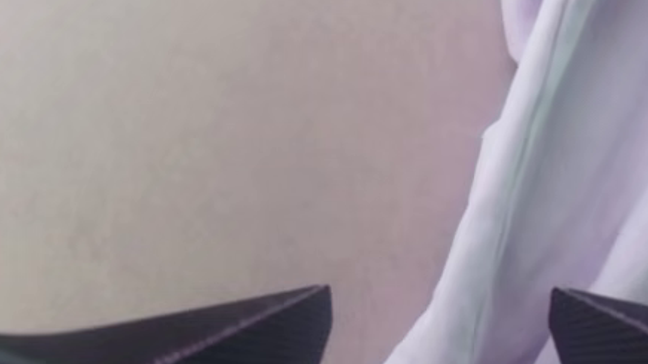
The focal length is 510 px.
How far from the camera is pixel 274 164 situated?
0.546ft

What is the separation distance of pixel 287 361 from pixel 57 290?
0.371 ft

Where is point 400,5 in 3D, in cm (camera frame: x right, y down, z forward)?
(2.6, -6.3, 17.5)

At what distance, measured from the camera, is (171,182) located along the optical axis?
165 mm

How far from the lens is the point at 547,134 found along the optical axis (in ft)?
0.38

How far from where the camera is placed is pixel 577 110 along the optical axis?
116mm

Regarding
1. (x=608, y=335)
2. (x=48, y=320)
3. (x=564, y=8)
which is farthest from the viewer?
(x=48, y=320)

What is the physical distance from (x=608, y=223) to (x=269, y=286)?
103 mm

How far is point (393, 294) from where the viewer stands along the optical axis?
16.1cm

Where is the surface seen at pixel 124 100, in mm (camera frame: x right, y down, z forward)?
(-71, -27, 169)

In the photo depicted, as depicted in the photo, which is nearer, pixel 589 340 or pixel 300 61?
pixel 589 340

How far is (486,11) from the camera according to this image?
0.17 meters

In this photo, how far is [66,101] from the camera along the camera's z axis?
6.63 inches

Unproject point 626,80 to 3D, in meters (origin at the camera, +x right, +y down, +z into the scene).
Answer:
(0.078, -0.027, 0.115)

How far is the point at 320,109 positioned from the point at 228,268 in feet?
0.20

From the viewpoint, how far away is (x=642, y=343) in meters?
0.06

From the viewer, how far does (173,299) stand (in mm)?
160

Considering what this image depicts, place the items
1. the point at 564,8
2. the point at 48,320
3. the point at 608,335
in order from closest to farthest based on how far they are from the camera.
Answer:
the point at 608,335 → the point at 564,8 → the point at 48,320

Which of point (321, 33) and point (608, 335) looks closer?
point (608, 335)

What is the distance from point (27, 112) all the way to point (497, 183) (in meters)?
0.16

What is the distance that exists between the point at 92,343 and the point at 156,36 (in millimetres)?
137

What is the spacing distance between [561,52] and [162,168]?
0.414 ft

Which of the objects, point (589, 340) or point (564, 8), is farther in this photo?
point (564, 8)
